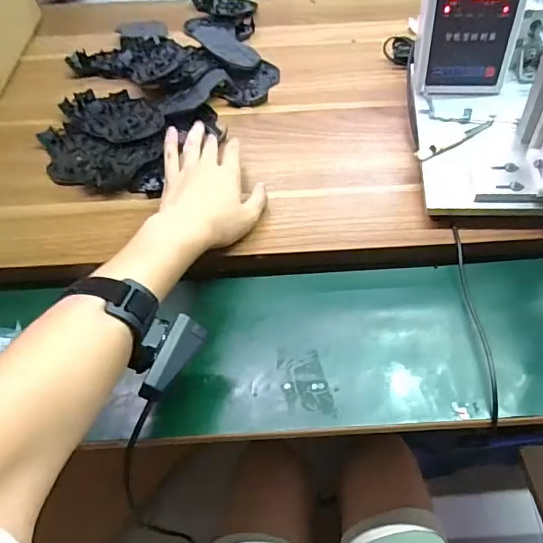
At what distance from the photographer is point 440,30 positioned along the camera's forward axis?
0.53 meters

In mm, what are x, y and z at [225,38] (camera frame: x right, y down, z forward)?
(-60, -338, 733)

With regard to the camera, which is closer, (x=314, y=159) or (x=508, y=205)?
(x=508, y=205)

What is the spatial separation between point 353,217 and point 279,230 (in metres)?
0.08

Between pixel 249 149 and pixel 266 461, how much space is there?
390 millimetres

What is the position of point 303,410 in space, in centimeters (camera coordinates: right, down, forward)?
(3.0, 12.6, 39.7)

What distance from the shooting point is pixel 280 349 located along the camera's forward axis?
17.33 inches

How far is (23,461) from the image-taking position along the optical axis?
0.26 m

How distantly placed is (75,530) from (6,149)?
2.369 feet

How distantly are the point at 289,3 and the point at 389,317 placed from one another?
2.094ft

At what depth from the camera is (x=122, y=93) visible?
26.71 inches

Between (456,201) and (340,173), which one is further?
(340,173)

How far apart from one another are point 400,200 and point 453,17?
0.21m

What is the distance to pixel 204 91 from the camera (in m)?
0.66

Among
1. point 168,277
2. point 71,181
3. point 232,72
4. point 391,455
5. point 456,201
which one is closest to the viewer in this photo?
point 168,277

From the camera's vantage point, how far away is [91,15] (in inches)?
36.40

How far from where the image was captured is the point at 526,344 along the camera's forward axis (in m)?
0.46

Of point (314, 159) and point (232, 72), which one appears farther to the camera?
point (232, 72)

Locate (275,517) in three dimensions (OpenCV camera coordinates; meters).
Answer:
(0.006, 0.307, 0.536)

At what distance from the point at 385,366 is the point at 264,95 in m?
0.43

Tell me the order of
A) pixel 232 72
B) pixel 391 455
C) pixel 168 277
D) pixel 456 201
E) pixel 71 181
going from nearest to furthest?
pixel 168 277 < pixel 456 201 < pixel 391 455 < pixel 71 181 < pixel 232 72

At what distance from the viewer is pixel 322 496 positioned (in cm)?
52.8

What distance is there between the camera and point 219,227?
45.7 centimetres
